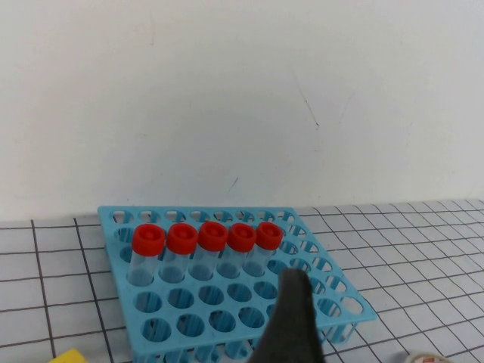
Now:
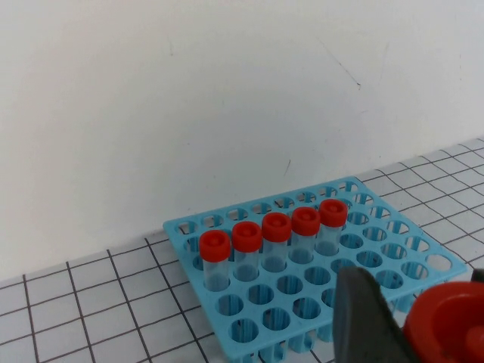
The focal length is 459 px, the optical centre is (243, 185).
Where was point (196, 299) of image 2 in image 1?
[114, 290]
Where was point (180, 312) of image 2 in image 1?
[93, 300]
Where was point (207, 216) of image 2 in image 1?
[145, 211]
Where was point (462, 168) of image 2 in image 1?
[389, 226]
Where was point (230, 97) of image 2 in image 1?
[197, 103]
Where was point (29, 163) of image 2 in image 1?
out of view
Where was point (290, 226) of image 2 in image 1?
[226, 239]
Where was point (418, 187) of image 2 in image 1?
[347, 233]
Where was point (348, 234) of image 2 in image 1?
[276, 260]
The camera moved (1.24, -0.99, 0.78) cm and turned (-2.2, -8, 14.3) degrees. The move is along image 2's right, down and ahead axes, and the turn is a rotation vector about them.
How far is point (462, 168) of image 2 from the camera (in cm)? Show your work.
In image 1: (389, 226)
Lens distortion: small
Without the rotation = (389, 226) rotated by (2.2, 8, -14.3) degrees = (466, 163)
Shift in y = 163 - 168 = -5 px, too small to triangulate
Depth ≈ 76.1 cm
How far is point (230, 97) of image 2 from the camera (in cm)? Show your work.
In image 1: (197, 103)
Lens distortion: small
Without the rotation = (197, 103) rotated by (2.2, 8, -14.3) degrees = (239, 91)
Shift in x = 239 - 230 = 9 px, too small to triangulate
Depth ≈ 56.5 cm
